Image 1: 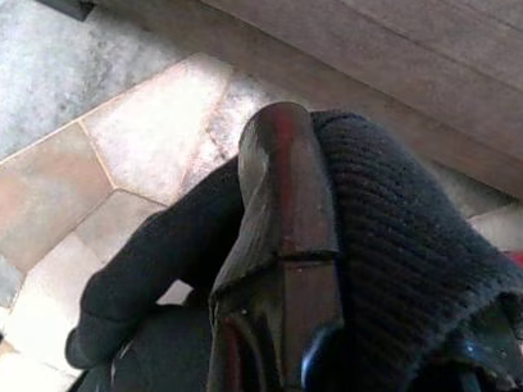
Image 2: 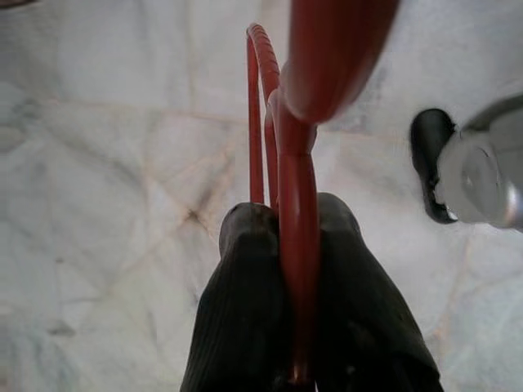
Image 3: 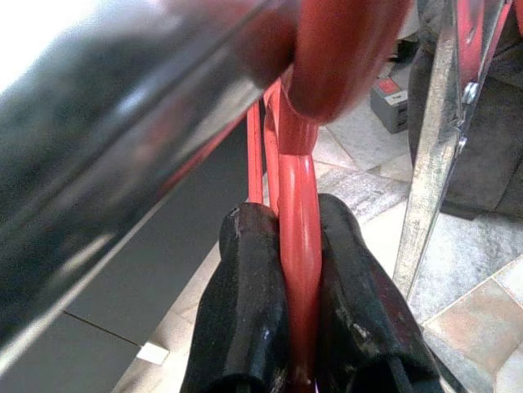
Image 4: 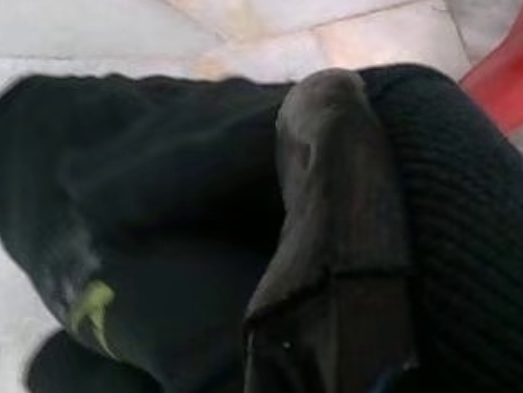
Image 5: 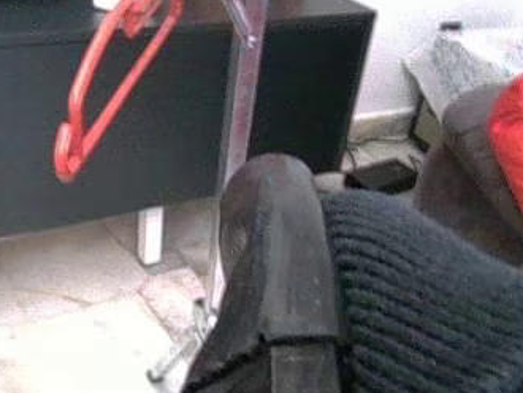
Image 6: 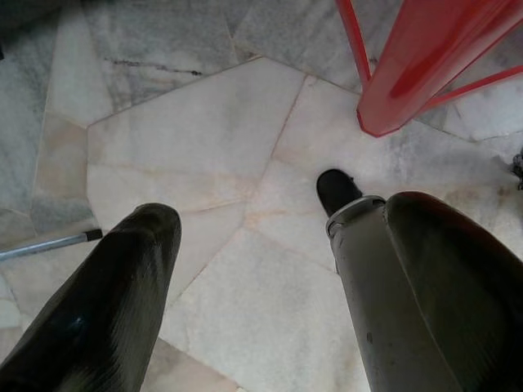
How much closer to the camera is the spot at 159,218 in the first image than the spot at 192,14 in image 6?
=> 48.8 centimeters.
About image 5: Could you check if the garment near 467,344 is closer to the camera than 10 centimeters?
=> Yes.
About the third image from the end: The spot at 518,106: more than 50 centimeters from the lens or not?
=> Yes.
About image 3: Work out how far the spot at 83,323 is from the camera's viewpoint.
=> 53.6 centimeters.
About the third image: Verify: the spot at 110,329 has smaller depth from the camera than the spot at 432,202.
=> No.
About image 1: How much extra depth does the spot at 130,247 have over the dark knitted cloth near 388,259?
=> 9.3 centimeters.
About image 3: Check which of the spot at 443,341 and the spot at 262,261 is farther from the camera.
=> The spot at 443,341.
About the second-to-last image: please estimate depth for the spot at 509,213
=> 84.9 centimeters.
